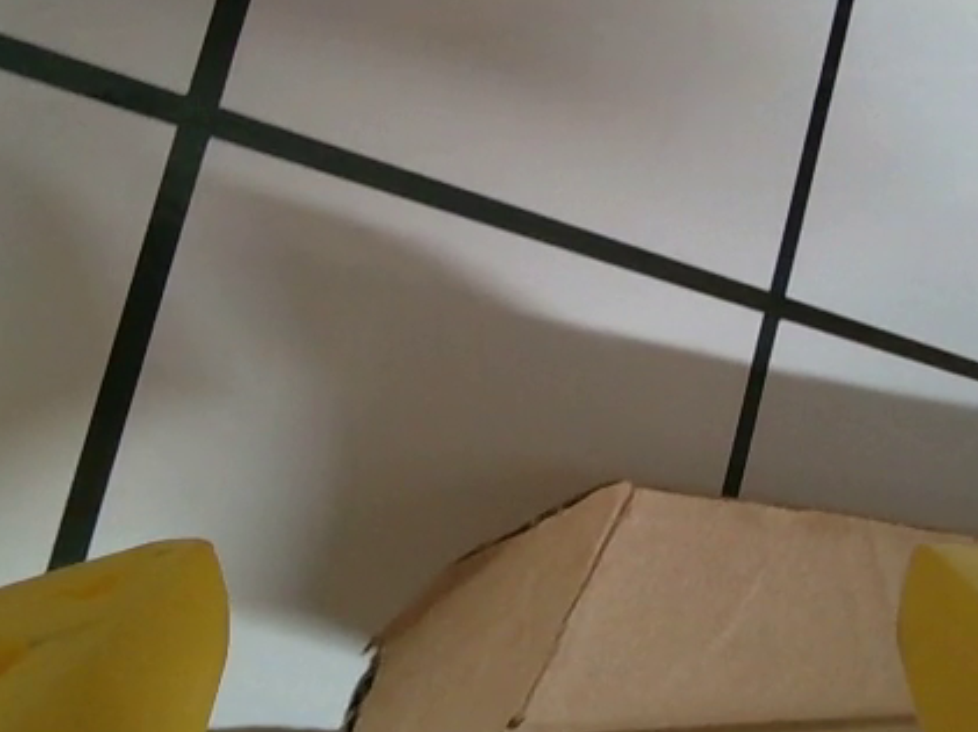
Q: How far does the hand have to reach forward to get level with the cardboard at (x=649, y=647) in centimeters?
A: 3.7 cm
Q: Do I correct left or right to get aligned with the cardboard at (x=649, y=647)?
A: Right
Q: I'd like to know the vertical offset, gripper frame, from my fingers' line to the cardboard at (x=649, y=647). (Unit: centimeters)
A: Down by 5.2 cm
